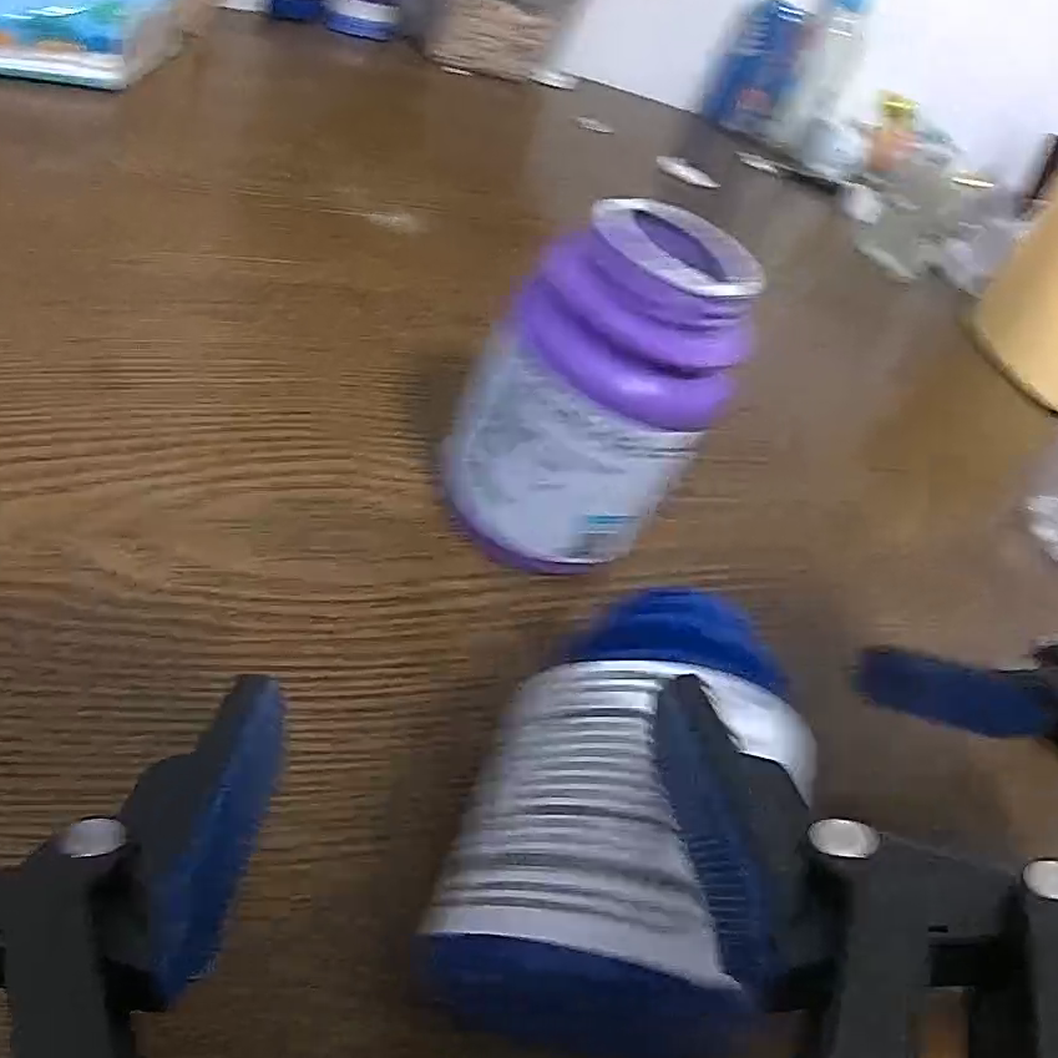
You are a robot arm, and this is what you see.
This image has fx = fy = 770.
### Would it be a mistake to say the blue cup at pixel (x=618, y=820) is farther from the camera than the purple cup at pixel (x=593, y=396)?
Yes

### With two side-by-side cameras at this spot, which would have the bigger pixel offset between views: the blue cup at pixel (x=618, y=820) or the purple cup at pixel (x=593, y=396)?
The blue cup

